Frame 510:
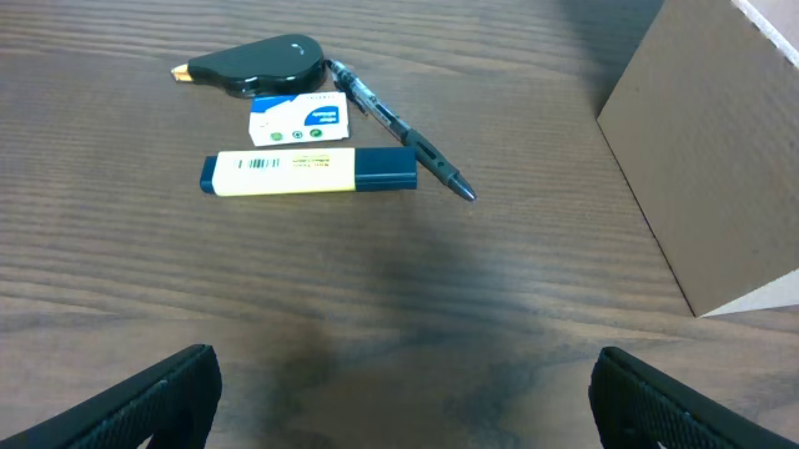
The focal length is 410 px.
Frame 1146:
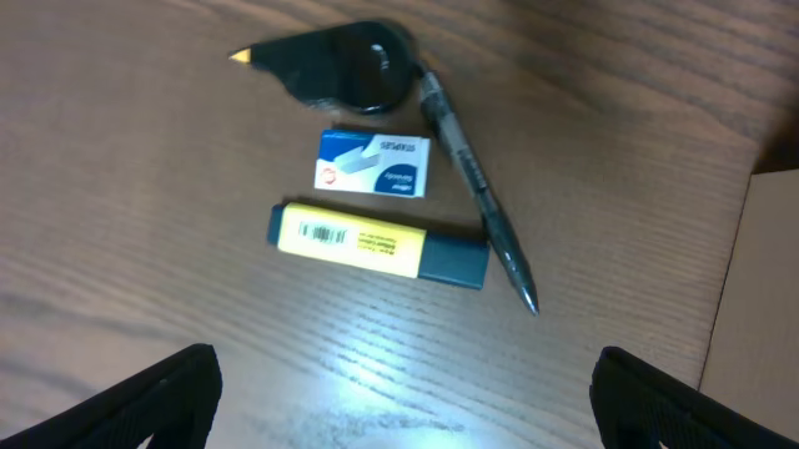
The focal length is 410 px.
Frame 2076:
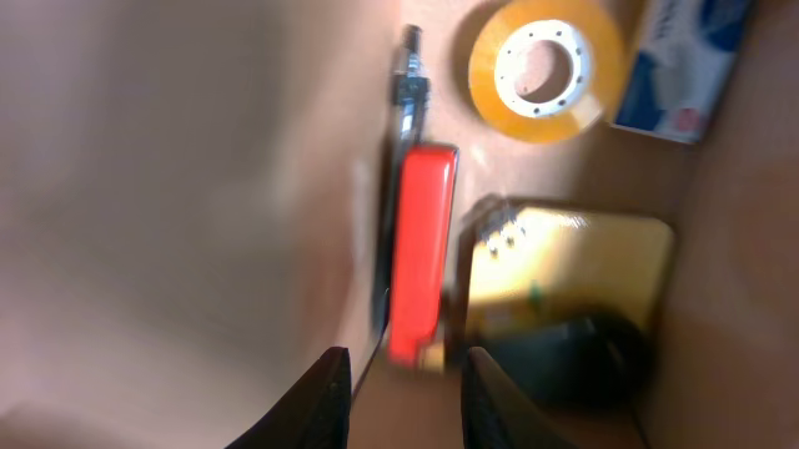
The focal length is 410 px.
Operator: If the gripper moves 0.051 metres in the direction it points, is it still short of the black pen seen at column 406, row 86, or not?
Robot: yes
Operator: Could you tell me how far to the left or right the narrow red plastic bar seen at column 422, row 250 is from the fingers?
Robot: right by 0.01 metres
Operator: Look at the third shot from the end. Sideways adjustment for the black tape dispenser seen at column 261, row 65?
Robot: left by 0.09 metres
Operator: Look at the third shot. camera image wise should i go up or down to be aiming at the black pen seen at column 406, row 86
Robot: up
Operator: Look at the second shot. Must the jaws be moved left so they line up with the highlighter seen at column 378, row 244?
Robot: yes
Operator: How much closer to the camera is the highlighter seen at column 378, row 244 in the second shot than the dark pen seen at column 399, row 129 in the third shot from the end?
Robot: 0.04 metres
